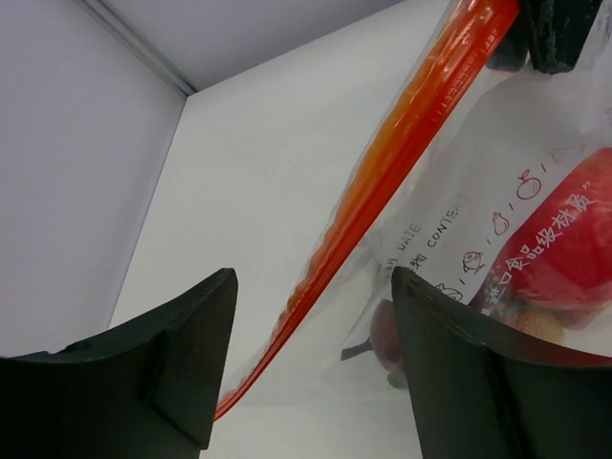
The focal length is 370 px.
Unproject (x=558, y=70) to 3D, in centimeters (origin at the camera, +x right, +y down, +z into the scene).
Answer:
(6.2, -4.0, 9.3)

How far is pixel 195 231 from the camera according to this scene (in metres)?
0.595

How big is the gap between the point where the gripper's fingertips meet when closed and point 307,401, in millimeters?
274

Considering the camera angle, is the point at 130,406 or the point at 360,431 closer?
the point at 130,406

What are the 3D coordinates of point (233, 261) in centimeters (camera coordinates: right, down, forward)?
(-10.7, 4.4, 52.0)

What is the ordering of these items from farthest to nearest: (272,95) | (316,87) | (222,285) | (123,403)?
(272,95)
(316,87)
(222,285)
(123,403)

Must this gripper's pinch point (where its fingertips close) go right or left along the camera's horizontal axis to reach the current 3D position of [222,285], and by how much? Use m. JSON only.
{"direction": "left", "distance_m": 0.031}

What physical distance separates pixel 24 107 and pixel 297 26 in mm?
464

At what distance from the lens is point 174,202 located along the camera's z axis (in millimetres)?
664

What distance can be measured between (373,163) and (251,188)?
0.484 m

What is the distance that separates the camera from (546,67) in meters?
0.093

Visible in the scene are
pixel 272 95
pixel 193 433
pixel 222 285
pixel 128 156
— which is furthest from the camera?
pixel 128 156

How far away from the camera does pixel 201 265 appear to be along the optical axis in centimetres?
55.2

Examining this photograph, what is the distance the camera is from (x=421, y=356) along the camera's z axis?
10.9cm

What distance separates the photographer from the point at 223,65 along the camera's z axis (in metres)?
0.777

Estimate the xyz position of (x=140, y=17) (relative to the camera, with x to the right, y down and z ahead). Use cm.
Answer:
(-32.4, -40.3, 70.0)

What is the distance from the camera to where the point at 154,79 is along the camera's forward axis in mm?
779

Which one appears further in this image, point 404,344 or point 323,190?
point 323,190

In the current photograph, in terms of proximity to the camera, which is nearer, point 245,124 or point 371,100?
point 371,100

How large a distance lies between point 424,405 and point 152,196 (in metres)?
0.724

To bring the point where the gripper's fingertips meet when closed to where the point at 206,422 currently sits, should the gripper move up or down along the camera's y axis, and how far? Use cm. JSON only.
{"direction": "down", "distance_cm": 3.8}

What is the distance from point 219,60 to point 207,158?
24.3 centimetres

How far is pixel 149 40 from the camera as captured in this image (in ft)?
2.446

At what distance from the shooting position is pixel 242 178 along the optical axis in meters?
0.591

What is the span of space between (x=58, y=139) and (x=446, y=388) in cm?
69.7

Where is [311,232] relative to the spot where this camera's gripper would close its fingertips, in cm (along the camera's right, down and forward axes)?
(0.0, -1.6, 31.9)

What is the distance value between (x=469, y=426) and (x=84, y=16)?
2.765 feet
